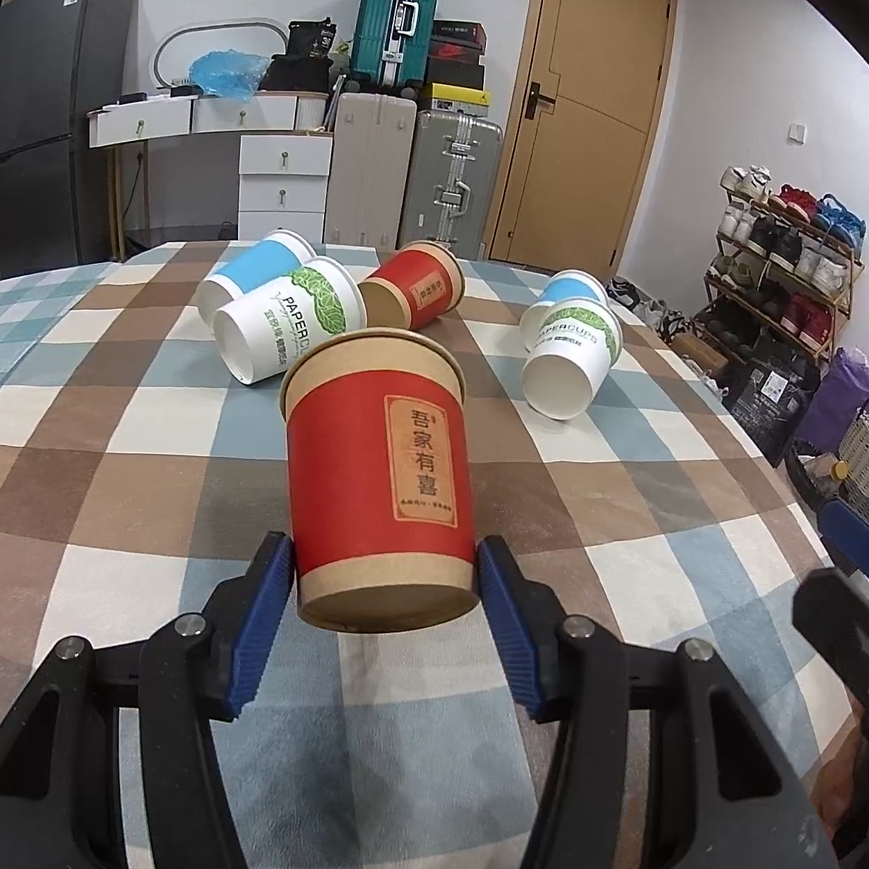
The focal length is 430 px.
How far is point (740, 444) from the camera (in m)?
0.333
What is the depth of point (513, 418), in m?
0.302
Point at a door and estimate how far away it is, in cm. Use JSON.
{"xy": [583, 122], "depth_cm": 206.8}
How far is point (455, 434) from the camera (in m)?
0.134
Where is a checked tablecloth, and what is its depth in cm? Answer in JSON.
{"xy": [118, 483], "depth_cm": 20.8}
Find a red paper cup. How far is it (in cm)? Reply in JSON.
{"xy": [378, 476], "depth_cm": 11.6}
